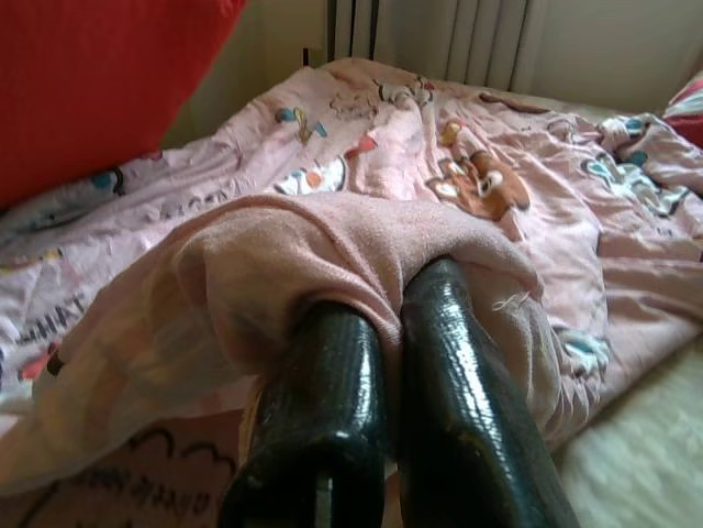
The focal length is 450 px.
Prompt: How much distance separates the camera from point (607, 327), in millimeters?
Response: ~473 mm

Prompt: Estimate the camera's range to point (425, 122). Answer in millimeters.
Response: ~965 mm

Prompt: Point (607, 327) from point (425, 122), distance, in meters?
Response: ~0.631 m

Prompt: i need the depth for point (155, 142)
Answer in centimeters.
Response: ~70.1 cm

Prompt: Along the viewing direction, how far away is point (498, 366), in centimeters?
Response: ~6.1 cm

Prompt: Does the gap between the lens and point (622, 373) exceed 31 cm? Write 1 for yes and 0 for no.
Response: 1

